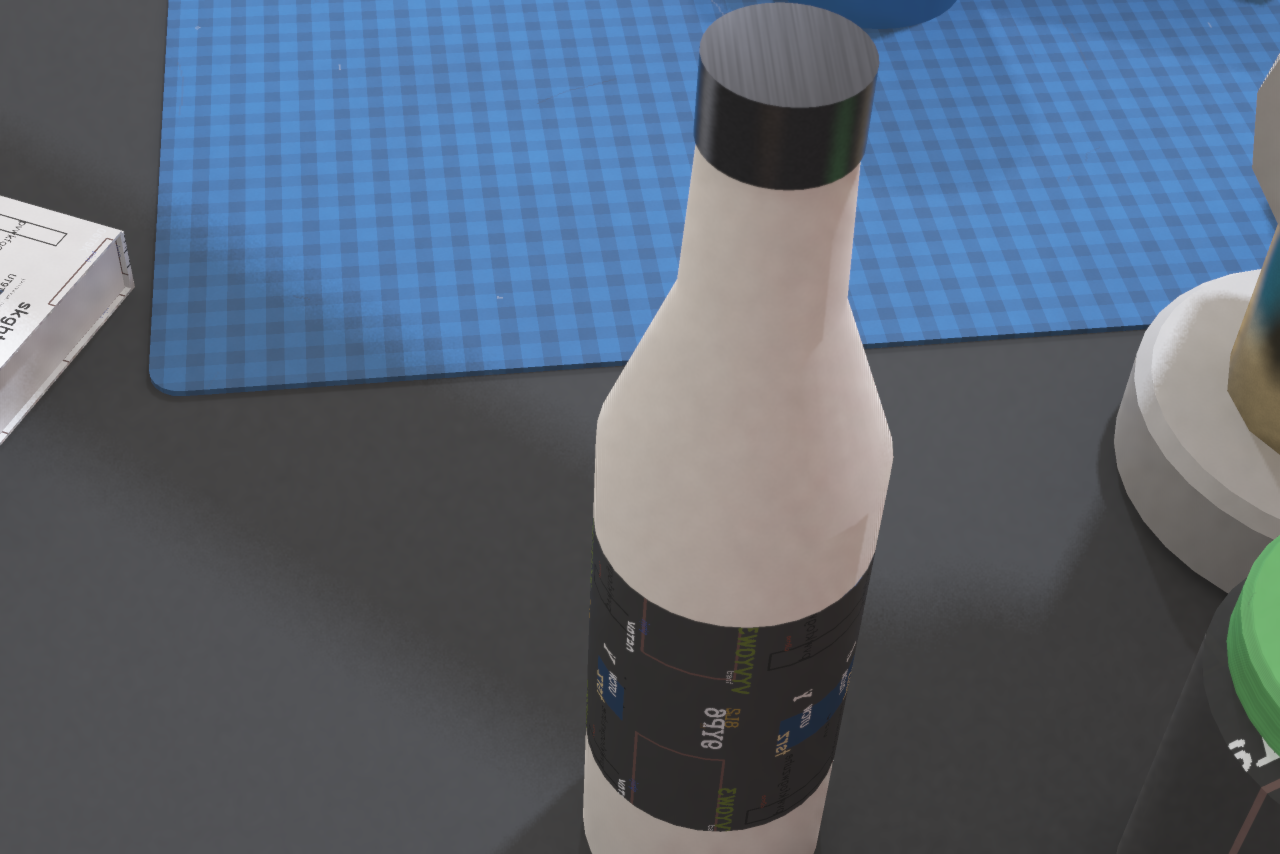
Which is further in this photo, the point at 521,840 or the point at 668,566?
the point at 521,840

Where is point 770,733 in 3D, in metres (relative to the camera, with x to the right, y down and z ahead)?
(0.028, 0.066, 0.407)

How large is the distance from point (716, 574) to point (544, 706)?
0.487 ft

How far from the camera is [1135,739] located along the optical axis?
50.3 centimetres

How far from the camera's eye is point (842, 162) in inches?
12.51

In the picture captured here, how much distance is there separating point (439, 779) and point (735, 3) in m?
0.365

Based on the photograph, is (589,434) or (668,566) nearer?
(668,566)

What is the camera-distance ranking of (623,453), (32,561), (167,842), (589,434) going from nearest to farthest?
(623,453)
(167,842)
(32,561)
(589,434)

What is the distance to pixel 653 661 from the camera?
0.395 m

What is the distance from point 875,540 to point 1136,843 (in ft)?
0.381

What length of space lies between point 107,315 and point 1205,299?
340 mm

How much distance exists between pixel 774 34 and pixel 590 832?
0.226 m

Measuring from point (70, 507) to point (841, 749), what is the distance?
230mm

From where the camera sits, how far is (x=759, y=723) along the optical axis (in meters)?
0.403

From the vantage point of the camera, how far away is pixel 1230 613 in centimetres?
41.1

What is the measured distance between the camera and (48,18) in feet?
2.335

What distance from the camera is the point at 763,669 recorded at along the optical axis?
15.32 inches

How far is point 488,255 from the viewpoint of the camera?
2.050 ft

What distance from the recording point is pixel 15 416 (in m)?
0.567

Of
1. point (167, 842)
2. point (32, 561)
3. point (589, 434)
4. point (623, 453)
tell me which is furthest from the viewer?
point (589, 434)

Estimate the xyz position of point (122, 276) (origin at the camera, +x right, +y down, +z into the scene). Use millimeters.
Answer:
(-165, -48, 605)

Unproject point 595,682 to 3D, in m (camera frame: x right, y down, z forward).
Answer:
(-0.010, 0.057, 0.425)
